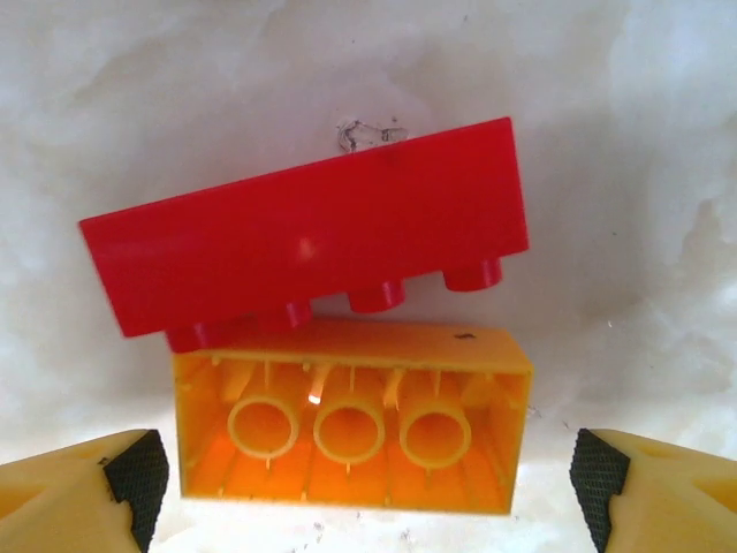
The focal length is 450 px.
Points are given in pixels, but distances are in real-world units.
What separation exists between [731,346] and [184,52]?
133 millimetres

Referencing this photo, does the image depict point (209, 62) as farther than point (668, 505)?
Yes

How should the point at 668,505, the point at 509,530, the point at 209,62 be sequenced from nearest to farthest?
the point at 668,505, the point at 209,62, the point at 509,530

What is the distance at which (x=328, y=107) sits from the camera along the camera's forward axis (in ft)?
0.294

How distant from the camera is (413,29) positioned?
0.086 m

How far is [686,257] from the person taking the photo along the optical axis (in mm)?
96

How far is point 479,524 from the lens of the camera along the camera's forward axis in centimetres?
11.4

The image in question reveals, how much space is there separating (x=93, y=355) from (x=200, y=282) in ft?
0.184

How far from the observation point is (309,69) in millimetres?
88

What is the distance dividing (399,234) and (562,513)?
3.65 inches

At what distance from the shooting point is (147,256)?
0.067 metres

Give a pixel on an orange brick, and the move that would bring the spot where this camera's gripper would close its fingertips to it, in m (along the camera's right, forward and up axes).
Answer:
(351, 432), offset (-0.004, -0.008, 0.007)

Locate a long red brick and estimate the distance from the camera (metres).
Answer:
(311,236), 0.065 metres

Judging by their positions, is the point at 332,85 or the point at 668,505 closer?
the point at 668,505

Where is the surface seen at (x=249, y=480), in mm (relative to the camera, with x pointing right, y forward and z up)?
(-23, 88, -39)

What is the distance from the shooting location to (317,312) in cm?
10.1

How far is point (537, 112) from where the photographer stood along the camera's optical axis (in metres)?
0.089

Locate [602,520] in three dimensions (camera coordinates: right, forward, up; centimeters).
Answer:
(4.4, 8.4, -4.5)

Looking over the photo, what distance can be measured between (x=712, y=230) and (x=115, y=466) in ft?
0.407
